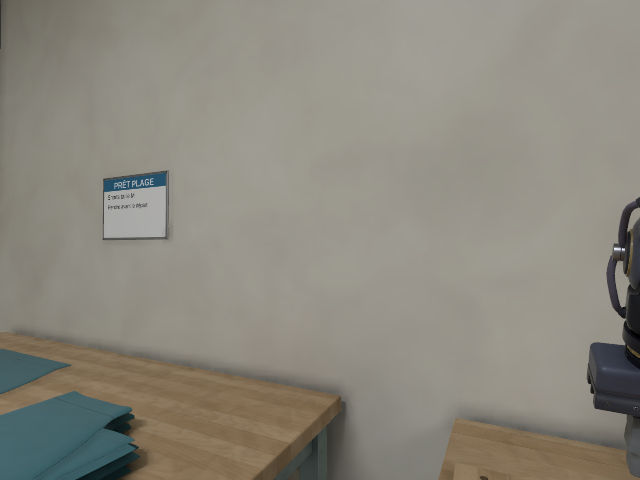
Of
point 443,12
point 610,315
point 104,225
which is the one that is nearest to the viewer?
point 610,315

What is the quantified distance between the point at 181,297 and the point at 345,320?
53.8 centimetres

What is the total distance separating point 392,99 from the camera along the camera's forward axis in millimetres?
846

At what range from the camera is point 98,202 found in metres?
1.31

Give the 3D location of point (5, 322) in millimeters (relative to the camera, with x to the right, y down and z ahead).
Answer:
(-1335, 350, 1570)

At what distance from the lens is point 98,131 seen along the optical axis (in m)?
1.31

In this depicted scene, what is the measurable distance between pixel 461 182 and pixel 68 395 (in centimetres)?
92.7

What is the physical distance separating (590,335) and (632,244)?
469 mm

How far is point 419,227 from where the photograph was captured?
81.5 centimetres

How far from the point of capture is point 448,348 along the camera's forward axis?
0.78 meters

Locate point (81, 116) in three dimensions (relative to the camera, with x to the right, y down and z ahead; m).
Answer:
(-0.877, -0.454, 1.360)

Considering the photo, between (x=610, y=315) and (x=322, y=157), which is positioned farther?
(x=322, y=157)

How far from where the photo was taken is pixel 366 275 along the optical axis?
0.87 metres

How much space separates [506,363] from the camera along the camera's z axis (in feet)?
2.41

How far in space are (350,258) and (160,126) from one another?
0.77m

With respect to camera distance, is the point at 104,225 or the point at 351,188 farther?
the point at 104,225

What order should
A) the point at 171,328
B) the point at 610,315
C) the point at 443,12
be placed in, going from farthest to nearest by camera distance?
the point at 171,328, the point at 443,12, the point at 610,315

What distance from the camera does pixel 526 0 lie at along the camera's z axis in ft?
2.40

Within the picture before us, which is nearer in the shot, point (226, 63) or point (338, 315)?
point (338, 315)

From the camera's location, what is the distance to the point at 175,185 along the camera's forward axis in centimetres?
114.4

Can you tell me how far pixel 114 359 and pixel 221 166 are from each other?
686 mm

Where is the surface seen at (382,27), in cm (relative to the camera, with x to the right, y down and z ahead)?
(14.5, -49.4, 86.0)

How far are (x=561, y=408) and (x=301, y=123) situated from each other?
2.735 feet
